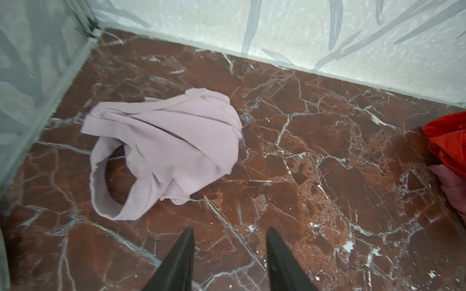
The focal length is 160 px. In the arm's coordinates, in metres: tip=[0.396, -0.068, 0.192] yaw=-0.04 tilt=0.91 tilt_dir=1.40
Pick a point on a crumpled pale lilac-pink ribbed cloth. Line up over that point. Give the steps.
Crumpled pale lilac-pink ribbed cloth: at (171, 146)
Where the gripper would land: (210, 230)
Offset right in the image ≈ -0.063 m
Offset up in the image ≈ 0.100 m
Image right, in the arm's axes = (cos(yaw), sin(yaw)) = (cos(-0.04), sin(-0.04)) = (0.999, -0.040)
Image up, in the arm's axes = (-sin(yaw), cos(yaw)) = (0.040, 0.999)
Move = offset right · image right + offset up · image up = -0.063 · (0.999, -0.040) + 0.100 · (0.040, 0.999) = (-0.059, 0.102) m
Target = tip + move = (0.396, -0.068) + (-0.059, 0.102) = (0.337, 0.034) m
Distance to move = √((-0.059)² + 0.102²) = 0.118 m
Already lined up (within 0.02 m)? 0.118 ≥ 0.02, so no
